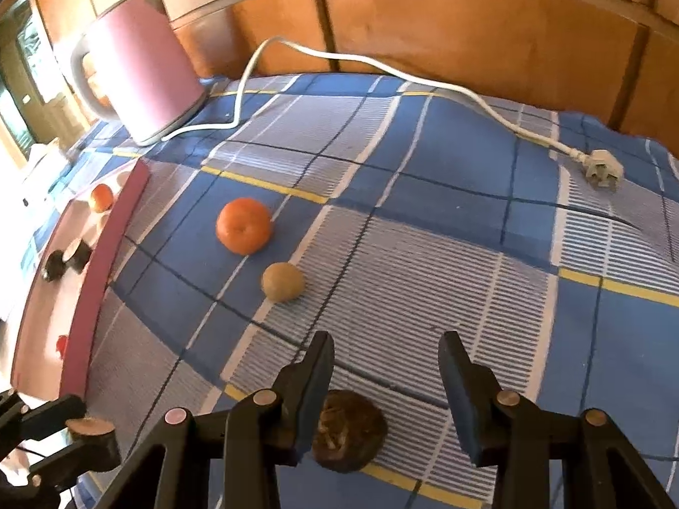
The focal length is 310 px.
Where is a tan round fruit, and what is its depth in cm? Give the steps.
Position in the image: (282, 278)
Edges: (276, 262), (289, 300)
Apparent size = √((289 - 276)² + (300 - 262)²) = 40 px
Real size ≈ 2.5 cm
Distance from the camera = focal length × real size / apparent size = 310 × 2.5 / 40 = 19.4 cm
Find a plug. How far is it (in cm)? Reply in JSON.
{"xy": [601, 168], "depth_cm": 21.1}
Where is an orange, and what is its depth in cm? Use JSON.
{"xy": [243, 229], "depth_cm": 19.5}
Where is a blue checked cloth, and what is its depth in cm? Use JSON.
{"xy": [643, 301], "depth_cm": 15.2}
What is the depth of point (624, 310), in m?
0.159
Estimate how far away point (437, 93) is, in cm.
27.9
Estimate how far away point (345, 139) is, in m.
0.281
